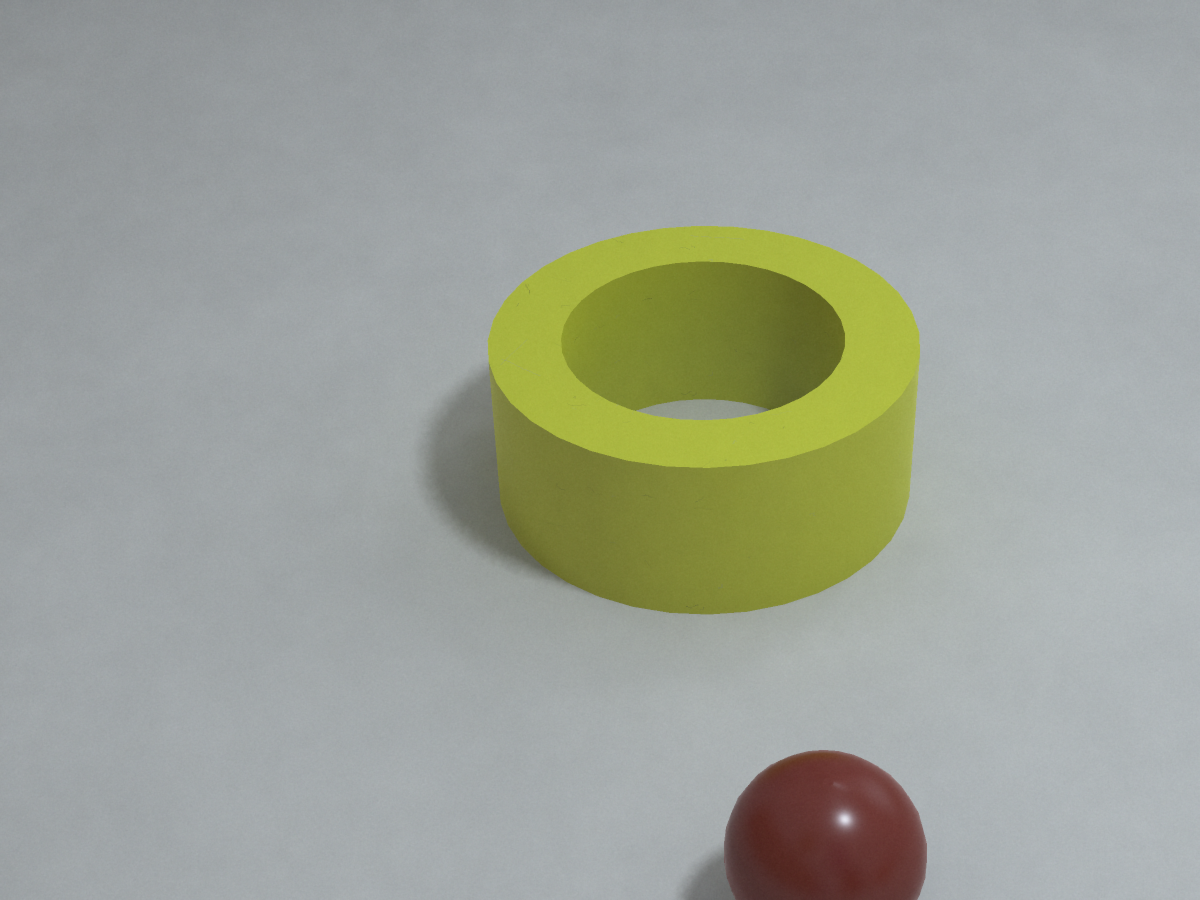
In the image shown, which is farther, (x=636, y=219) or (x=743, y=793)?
(x=636, y=219)

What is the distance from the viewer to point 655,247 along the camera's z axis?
0.563m

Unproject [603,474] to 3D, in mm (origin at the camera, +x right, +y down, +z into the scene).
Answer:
(1, 6, 490)

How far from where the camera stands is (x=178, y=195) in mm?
695

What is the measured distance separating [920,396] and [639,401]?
0.083 m

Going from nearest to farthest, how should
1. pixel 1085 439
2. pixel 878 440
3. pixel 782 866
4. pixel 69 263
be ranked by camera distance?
pixel 782 866 → pixel 878 440 → pixel 1085 439 → pixel 69 263

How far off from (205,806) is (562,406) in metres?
0.133

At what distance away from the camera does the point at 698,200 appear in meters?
0.679

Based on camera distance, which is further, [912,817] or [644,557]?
[644,557]

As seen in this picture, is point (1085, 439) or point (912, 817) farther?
point (1085, 439)

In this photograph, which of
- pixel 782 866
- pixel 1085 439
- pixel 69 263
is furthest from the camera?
pixel 69 263

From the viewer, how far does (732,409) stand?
1.905ft

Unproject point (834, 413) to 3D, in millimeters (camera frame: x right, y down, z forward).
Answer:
(59, -9, 496)

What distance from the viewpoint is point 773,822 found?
0.401 m

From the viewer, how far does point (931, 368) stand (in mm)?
594

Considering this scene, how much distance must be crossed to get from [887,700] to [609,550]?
8.0 centimetres

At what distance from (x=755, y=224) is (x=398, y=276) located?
0.400ft

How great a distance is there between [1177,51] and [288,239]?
350 mm

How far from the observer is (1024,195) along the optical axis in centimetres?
67.4

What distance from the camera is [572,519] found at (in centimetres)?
50.6

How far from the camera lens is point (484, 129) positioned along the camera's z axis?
0.727 metres

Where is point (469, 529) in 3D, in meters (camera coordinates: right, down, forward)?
(-0.036, 0.022, 0.540)

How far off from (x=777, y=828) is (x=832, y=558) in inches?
4.84
